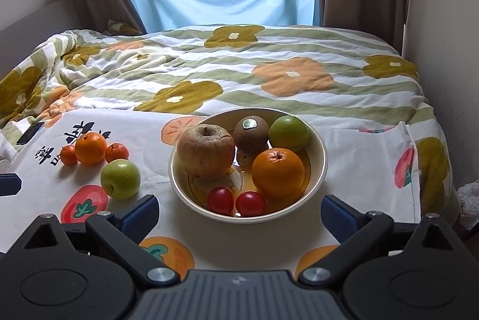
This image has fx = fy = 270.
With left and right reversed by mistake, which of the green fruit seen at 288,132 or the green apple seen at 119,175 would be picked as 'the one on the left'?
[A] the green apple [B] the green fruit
B
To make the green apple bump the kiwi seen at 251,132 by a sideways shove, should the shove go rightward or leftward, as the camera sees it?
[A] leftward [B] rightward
B
